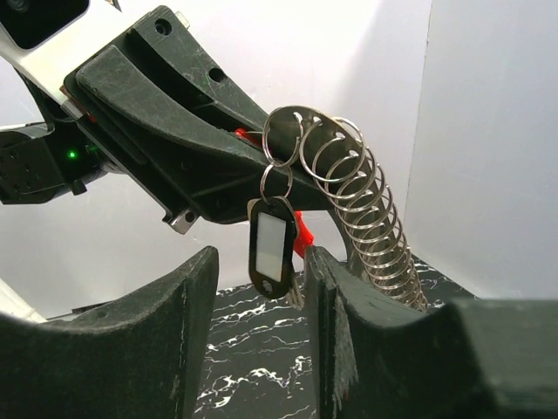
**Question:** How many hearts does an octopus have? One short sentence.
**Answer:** An octopus has three hearts.

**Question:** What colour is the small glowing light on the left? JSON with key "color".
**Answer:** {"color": "green"}

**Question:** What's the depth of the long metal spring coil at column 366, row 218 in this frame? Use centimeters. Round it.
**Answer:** I'd estimate 13 centimeters.

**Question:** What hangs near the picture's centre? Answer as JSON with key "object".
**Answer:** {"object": "dark tag with a pale rectangle"}

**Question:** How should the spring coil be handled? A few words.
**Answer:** Grip gently; avoid stretching or tangling it.

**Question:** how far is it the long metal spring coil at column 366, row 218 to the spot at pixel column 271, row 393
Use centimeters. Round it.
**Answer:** It's about 48 centimeters.

